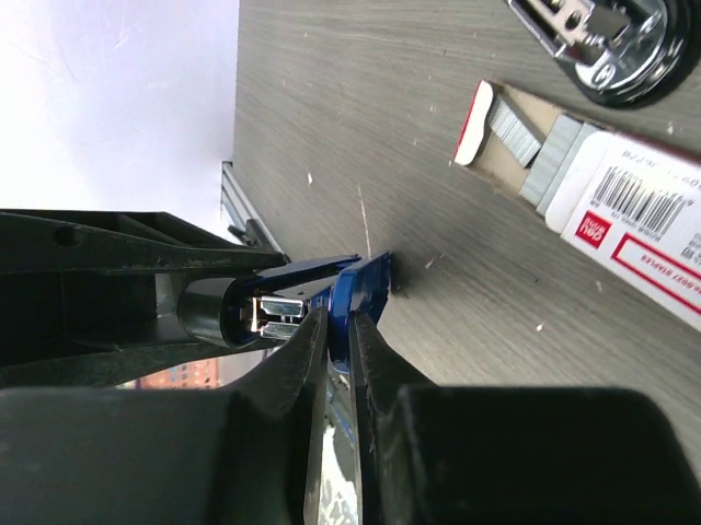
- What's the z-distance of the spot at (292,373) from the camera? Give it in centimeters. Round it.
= 9
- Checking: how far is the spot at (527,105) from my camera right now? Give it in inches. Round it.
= 7
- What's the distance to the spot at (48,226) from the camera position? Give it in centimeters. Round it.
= 15
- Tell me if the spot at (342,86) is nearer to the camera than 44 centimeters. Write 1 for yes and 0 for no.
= 1
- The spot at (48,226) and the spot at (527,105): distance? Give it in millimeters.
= 190
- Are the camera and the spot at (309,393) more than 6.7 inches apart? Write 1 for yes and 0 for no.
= 0
